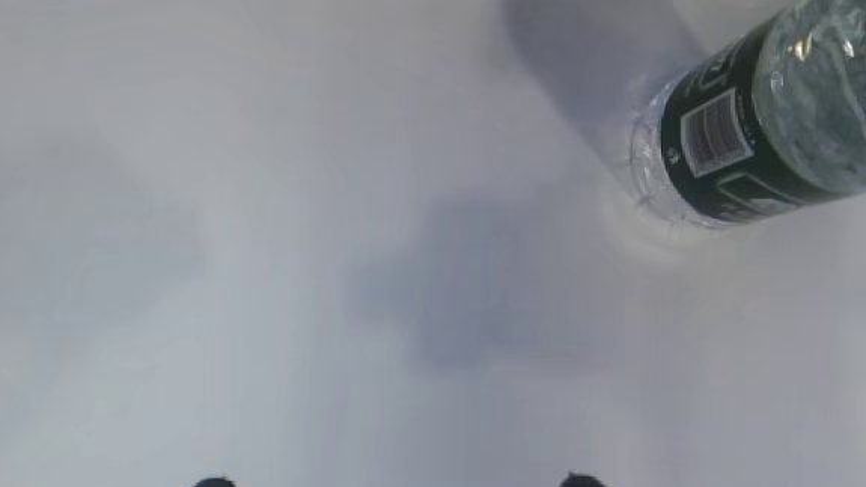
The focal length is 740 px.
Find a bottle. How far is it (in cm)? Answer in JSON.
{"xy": [756, 134], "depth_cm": 20.8}
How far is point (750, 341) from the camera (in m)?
0.292
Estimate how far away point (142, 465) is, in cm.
25.7
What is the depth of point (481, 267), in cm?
27.5
